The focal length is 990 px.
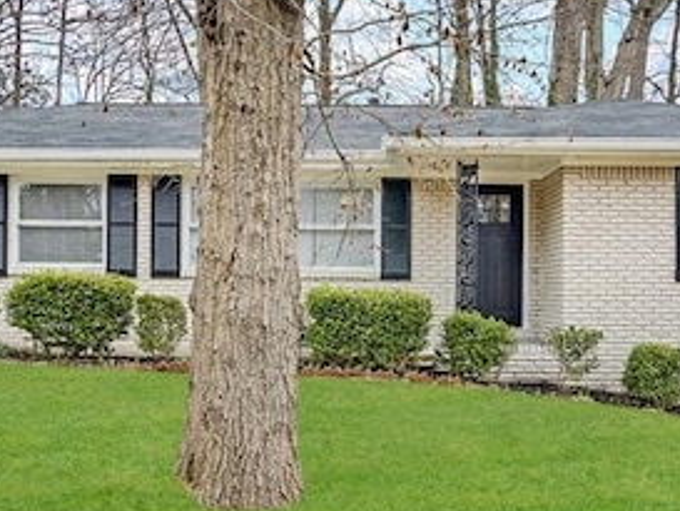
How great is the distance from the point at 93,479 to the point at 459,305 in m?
5.99

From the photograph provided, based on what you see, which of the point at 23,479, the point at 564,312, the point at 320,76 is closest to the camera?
the point at 320,76

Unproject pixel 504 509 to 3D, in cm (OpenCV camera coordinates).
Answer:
(91, 139, 546)

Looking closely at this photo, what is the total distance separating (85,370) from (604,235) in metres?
5.62

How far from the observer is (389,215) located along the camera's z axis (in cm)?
1213

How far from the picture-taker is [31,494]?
5.47m

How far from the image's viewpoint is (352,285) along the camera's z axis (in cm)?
1199

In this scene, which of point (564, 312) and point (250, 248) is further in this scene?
point (564, 312)

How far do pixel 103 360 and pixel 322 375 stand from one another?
8.82 ft

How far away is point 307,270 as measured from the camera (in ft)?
40.2

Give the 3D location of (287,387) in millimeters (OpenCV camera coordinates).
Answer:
(-276, 706, 5369)

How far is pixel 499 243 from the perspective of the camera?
1275 cm

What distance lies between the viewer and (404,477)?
19.9ft

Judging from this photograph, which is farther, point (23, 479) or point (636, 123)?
point (636, 123)

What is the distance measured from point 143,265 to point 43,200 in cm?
151

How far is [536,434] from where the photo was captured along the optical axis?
7.52 meters

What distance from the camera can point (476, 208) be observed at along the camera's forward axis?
37.1 ft

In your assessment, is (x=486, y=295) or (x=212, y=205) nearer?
(x=212, y=205)

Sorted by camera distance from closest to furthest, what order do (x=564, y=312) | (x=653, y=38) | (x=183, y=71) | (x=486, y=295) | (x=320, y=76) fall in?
(x=320, y=76), (x=183, y=71), (x=564, y=312), (x=486, y=295), (x=653, y=38)

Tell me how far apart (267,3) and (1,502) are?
2964 mm

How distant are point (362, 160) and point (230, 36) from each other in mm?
6279

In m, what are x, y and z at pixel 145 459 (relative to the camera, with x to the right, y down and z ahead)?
(-1.19, 1.25, 6.21)

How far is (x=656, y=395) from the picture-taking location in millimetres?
10047
